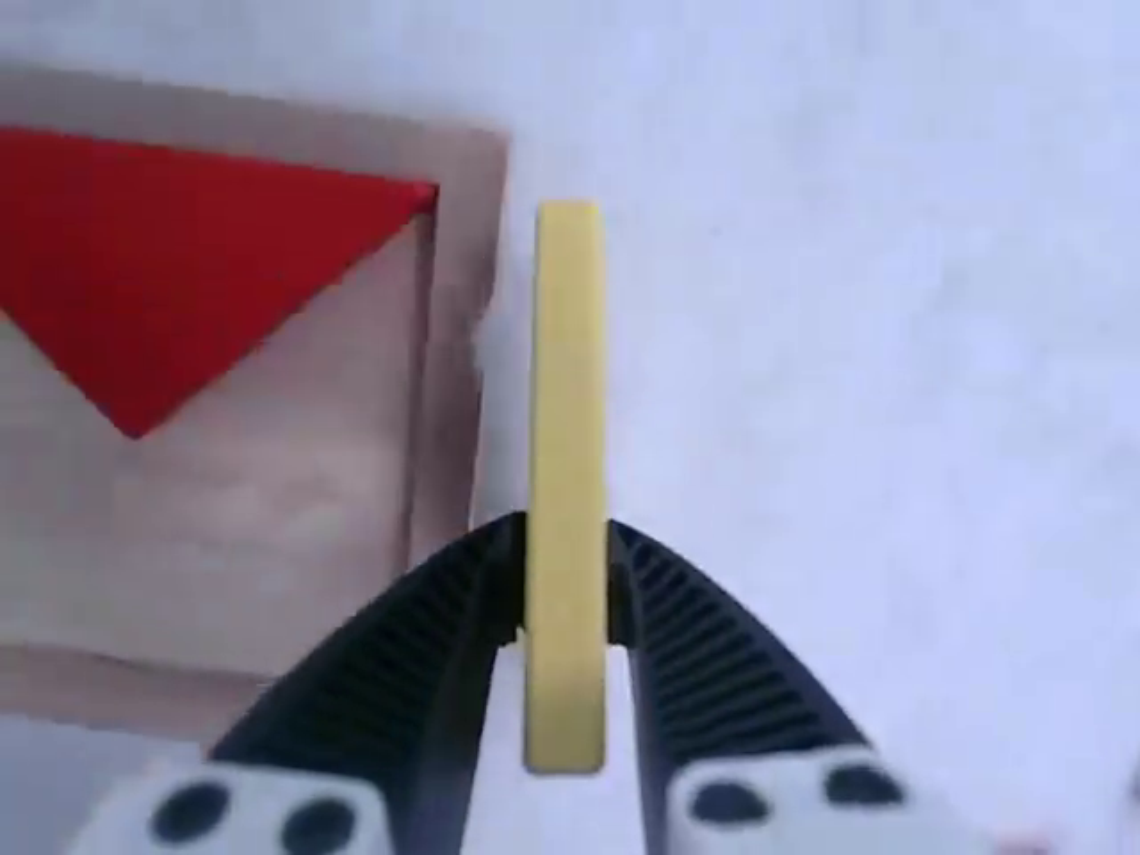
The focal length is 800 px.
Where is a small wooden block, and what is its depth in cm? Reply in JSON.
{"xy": [567, 373], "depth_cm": 10.6}
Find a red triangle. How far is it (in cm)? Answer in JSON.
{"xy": [152, 259], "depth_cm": 12.2}
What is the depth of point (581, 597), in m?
0.102
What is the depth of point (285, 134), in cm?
11.7
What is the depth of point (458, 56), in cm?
12.1
